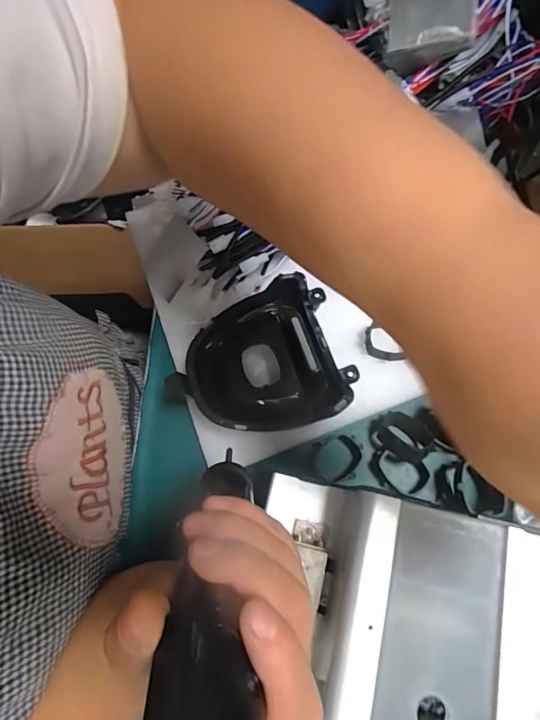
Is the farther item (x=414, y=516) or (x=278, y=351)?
(x=278, y=351)

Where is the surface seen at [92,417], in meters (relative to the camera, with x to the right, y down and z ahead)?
(-0.129, 0.042, 0.301)

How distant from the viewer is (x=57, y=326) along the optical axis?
291 millimetres

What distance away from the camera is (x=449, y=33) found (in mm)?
354

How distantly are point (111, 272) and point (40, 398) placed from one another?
0.589 m

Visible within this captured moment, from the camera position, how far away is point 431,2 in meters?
0.361

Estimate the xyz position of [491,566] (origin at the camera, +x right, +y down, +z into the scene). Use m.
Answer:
(0.120, 0.112, 0.224)

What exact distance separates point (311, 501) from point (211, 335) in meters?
0.170

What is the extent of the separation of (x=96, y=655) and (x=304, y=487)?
18.0 cm

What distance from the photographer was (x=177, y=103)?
20.8 cm

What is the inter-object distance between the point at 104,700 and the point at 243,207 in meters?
0.317

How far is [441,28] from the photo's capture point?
355mm

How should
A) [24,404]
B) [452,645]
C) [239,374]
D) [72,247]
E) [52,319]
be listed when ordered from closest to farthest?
[452,645], [24,404], [52,319], [239,374], [72,247]

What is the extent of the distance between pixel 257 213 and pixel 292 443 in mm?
244

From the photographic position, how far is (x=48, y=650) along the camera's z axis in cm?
24.5

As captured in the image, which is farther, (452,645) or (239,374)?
(239,374)

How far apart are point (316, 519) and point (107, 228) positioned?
2.287 ft

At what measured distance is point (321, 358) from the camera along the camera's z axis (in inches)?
14.66

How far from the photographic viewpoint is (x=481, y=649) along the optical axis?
0.212 metres

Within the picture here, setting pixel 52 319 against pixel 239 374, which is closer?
pixel 52 319

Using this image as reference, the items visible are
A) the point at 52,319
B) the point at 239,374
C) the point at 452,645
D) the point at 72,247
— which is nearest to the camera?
the point at 452,645

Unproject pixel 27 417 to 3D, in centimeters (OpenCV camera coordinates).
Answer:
(-14.8, 3.5, 25.3)

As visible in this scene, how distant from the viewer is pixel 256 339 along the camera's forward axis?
15.03 inches
